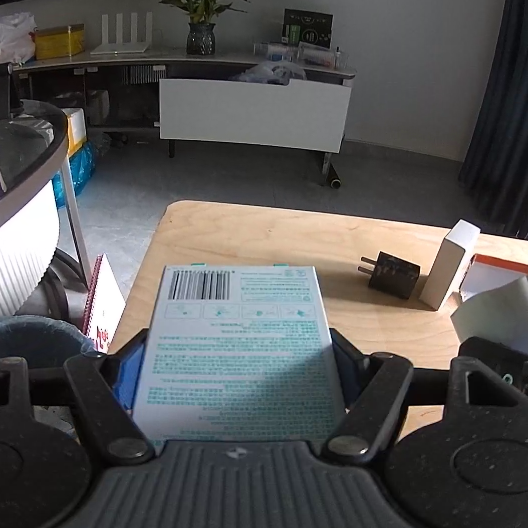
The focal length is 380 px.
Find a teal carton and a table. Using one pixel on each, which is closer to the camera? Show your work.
Teal carton: at (236, 350), depth: about 12.4 cm
Table: at (271, 235), depth: about 41.1 cm
Depths: 12.4 < 41.1
Closer: teal carton
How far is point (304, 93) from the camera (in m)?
1.05
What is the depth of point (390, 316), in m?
0.32
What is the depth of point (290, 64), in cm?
107.3
